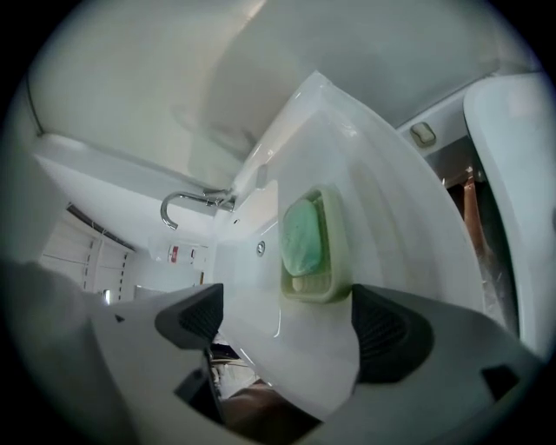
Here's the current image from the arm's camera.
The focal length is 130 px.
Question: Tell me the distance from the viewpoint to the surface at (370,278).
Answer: 9.6 cm

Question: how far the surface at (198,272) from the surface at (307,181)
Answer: 179.4 cm

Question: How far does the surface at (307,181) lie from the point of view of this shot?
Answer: 20.5 cm

